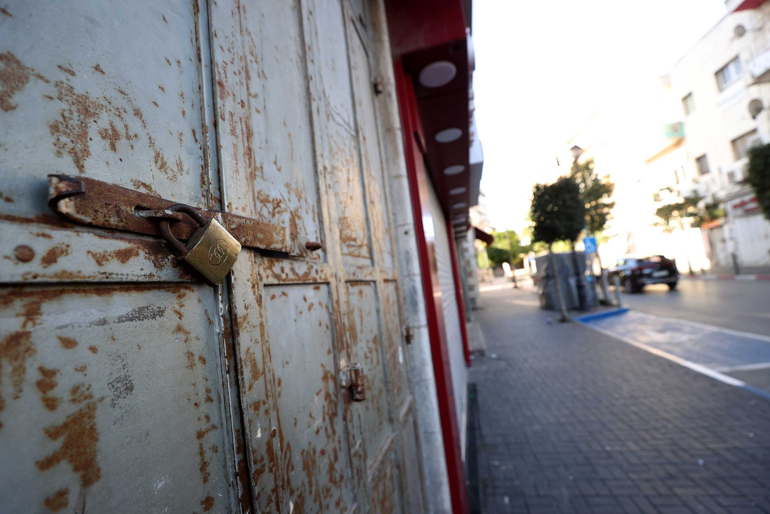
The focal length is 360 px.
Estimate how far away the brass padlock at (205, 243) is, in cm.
62.6
